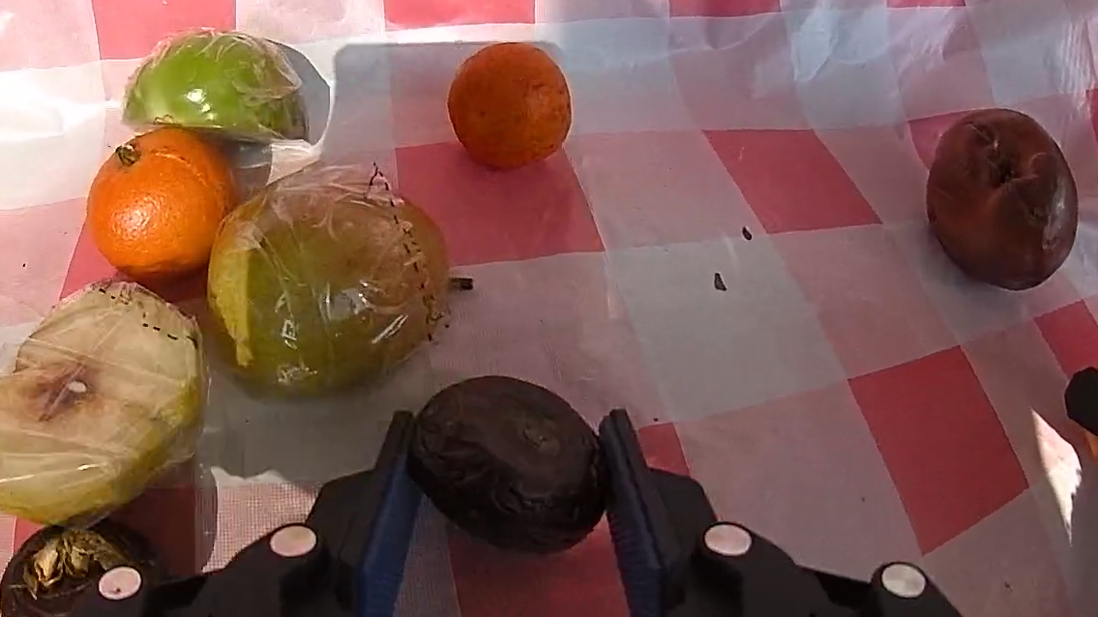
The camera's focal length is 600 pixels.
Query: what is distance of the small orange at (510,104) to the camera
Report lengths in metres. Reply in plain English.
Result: The distance from the camera to the small orange at (510,104) is 0.169 metres.
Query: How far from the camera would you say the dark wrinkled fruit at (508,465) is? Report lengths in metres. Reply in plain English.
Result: From where the picture was taken, the dark wrinkled fruit at (508,465) is about 0.101 metres away.
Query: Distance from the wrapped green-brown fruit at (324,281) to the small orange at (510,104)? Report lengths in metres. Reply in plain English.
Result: The small orange at (510,104) and the wrapped green-brown fruit at (324,281) sit about 0.079 metres from each other.
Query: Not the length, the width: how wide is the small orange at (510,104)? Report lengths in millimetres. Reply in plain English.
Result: The small orange at (510,104) is approximately 37 millimetres in width.
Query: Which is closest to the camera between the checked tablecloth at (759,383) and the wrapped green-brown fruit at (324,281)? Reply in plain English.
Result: Measured from the camera, the closer of the checked tablecloth at (759,383) and the wrapped green-brown fruit at (324,281) is the wrapped green-brown fruit.
